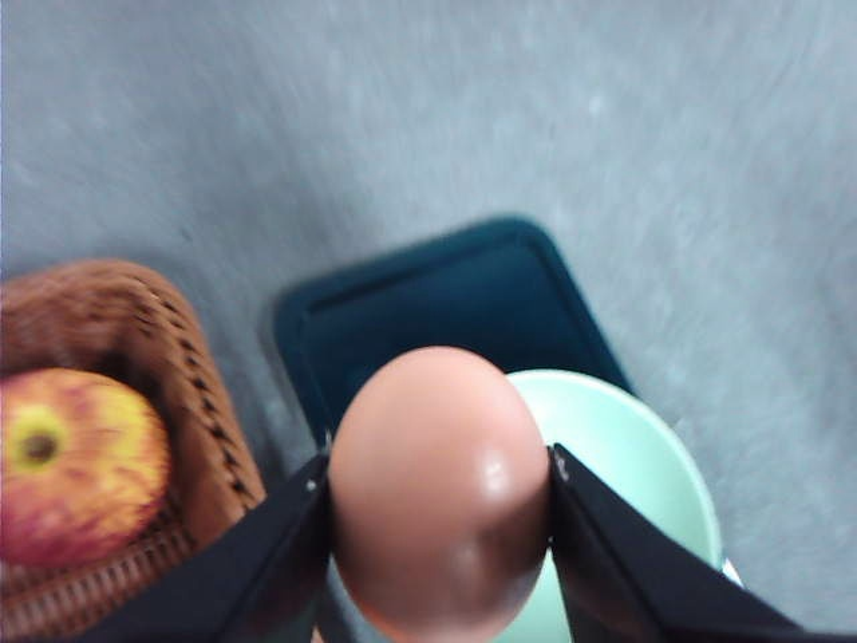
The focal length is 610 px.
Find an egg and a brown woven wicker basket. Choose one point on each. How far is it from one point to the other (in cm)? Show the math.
Egg: pixel (438, 472), depth ≈ 9.6 cm
Brown woven wicker basket: pixel (109, 318), depth ≈ 24.7 cm
Difference across the image ≈ 13.7 cm
Depth difference = 24.7 - 9.6 = 15.1 cm
Distance = √(difference across the image² + depth difference²) = √(13.7² + 15.1²) = 20.4 cm
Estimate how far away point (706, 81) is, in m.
0.426
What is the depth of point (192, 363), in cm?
23.4
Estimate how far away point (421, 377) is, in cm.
10.8
